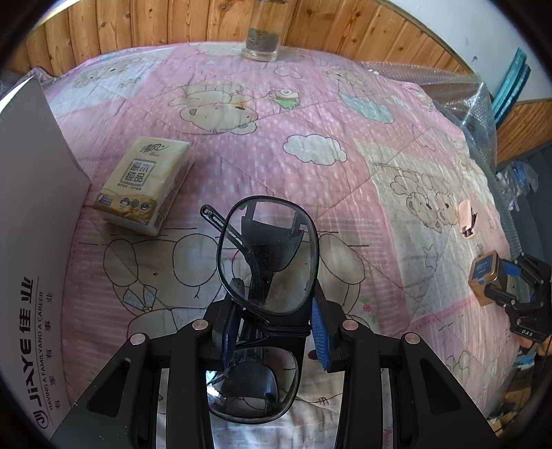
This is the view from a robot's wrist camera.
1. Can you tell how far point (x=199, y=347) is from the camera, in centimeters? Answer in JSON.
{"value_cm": 6.7}
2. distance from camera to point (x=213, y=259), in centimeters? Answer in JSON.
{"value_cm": 13.8}
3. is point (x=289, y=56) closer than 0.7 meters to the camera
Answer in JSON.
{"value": true}
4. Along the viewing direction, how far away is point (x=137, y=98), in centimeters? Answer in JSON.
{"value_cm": 19.6}
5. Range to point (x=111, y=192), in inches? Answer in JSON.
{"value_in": 4.6}
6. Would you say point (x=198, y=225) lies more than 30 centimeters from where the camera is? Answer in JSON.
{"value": false}
